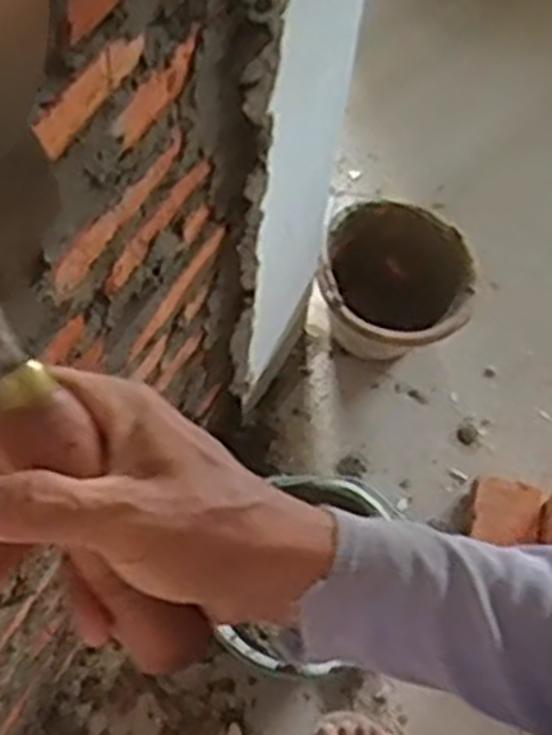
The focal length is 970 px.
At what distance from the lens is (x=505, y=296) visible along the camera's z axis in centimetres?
163.7

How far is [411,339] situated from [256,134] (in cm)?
59.5

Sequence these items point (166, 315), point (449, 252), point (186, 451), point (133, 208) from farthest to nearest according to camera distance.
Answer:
point (449, 252)
point (166, 315)
point (133, 208)
point (186, 451)

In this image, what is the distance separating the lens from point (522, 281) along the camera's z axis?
5.395 feet

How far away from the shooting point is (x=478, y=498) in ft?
4.683

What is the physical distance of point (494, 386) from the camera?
1.568m

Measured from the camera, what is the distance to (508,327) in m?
1.619

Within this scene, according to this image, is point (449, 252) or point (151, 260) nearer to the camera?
point (151, 260)

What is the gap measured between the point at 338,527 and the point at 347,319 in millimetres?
1095

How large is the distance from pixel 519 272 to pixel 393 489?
0.442 metres

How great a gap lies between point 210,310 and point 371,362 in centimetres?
49.7

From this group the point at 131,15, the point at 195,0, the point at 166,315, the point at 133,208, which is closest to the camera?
the point at 131,15

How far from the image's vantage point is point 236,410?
1.409 meters

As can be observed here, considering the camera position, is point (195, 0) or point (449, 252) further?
point (449, 252)

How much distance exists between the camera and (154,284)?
924 millimetres

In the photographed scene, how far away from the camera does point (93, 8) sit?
602 mm

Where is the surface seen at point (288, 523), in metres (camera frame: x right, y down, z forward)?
(0.004, 0.056, 0.342)

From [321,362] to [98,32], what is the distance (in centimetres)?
97.7

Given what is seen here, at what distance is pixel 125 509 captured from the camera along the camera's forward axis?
1.035 ft

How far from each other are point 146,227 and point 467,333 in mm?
861

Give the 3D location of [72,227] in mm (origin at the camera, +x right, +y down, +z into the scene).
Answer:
(-149, -101, 714)

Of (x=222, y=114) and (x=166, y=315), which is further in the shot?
(x=166, y=315)

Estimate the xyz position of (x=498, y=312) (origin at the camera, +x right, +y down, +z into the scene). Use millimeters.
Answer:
(365, -89, 1631)
